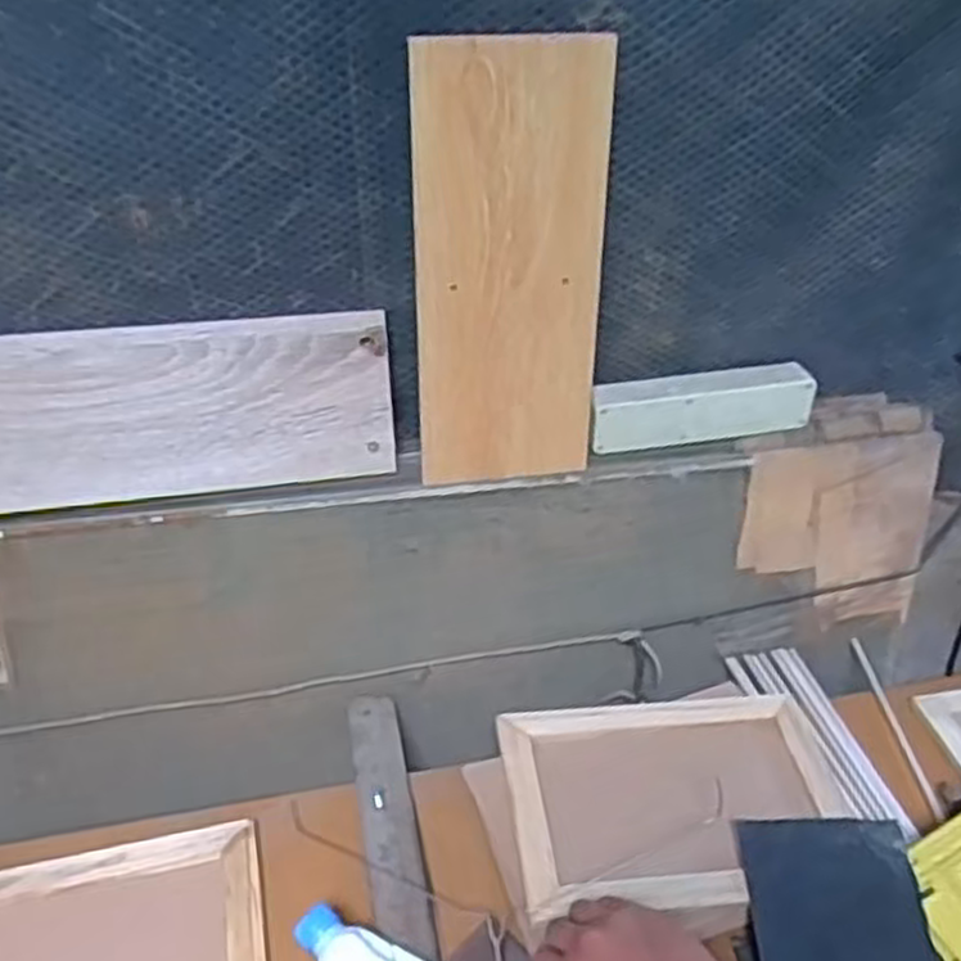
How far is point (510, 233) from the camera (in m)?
0.783
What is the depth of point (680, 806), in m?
0.828
